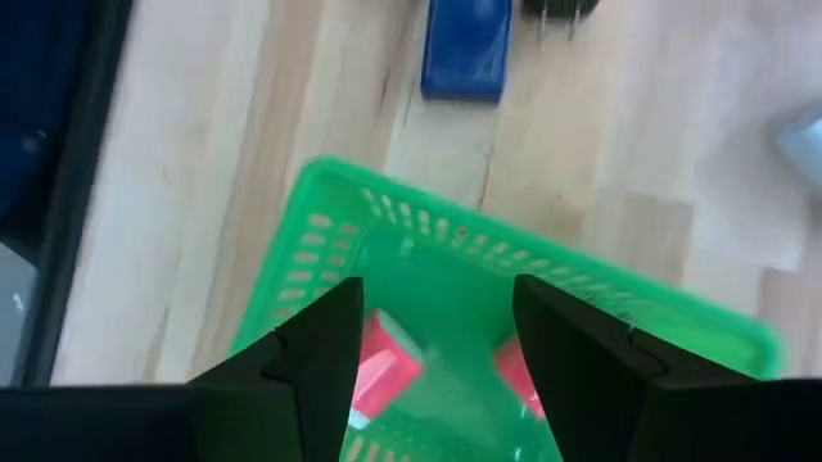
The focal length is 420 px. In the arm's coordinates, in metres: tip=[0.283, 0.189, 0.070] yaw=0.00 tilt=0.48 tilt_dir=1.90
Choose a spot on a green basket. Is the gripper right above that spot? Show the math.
Green basket: at (438, 257)
Spot straight below the gripper: (462, 285)
Error right in the image: about -0.010 m
Error up in the image: about 0.012 m
Image right, in the arm's axes = (cos(yaw), sin(yaw)) = (cos(0.00), sin(0.00)) = (1.000, 0.000)
Image up, in the arm's axes = (-sin(yaw), cos(yaw)) = (0.000, 1.000)
Move = error right * image right + error up * image up = -0.010 * (1.000, 0.000) + 0.012 * (0.000, 1.000) = (-0.010, 0.012) m
New position = tip + move = (0.283, 0.189) + (-0.010, 0.012) = (0.273, 0.201) m
Length of the move = sqrt((-0.010)^2 + 0.012^2) = 0.016 m
Lined up (within 0.02 m)? 0.016 < 0.02, so yes
